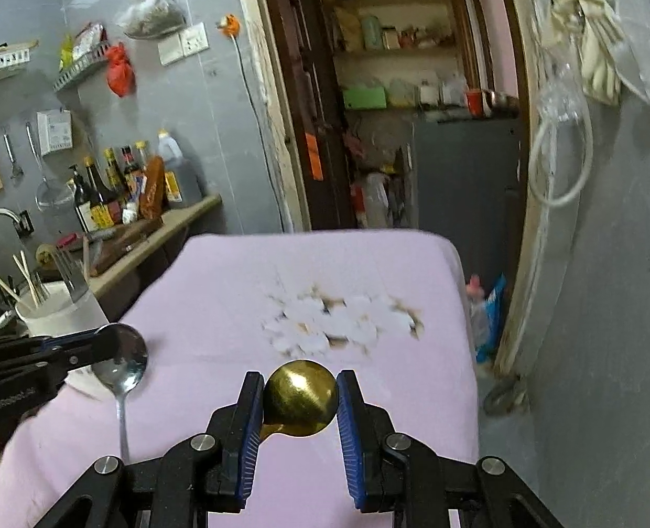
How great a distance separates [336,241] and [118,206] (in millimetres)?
787

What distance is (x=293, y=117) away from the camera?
2.836ft

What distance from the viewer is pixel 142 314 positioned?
0.432 m

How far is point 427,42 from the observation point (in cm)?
157.6

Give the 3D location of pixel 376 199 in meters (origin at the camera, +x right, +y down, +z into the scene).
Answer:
(0.288, -0.359, 1.756)

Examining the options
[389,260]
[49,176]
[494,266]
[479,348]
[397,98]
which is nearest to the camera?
[389,260]

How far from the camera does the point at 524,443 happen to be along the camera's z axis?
789mm

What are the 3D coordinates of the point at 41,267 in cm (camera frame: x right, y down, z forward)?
(-85.1, -1.7, 69.5)

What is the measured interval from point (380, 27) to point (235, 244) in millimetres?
1859

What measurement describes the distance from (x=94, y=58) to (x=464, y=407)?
49.01 inches

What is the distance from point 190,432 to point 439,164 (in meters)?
1.132

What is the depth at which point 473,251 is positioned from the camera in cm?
123.6

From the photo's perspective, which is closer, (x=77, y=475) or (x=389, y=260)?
(x=77, y=475)

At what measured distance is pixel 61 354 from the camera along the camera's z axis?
0.132 metres

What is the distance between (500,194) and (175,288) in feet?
3.767

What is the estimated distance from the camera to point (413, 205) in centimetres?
134.1

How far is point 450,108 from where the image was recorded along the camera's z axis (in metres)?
1.653

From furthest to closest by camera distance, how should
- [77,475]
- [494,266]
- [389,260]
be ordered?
1. [494,266]
2. [389,260]
3. [77,475]

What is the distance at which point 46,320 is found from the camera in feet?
0.752

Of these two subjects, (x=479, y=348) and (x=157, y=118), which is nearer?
(x=157, y=118)

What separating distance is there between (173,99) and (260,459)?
3.213 ft

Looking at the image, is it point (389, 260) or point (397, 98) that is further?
point (397, 98)

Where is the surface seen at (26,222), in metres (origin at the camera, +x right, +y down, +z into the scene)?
(-0.924, -0.167, 0.684)
